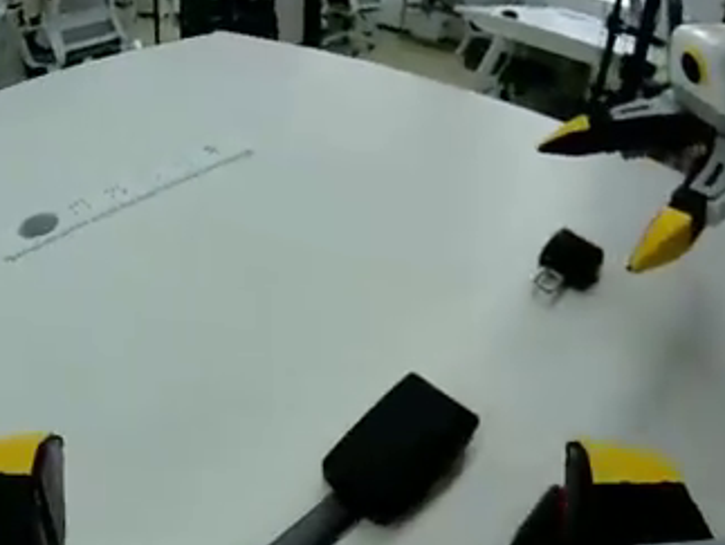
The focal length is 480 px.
Prompt: Looking at this photo, what's the depth of point <328, 451> (cm)? Leave out the unit.
Response: 22.4

Prompt: Looking at this photo, what's the depth of point <93, 113> (cm)? Leave out the unit.
Response: 55.9

Prompt: Looking at this photo, what's the depth of point <340, 25> (cm)? Leave out the unit.
Response: 369.4

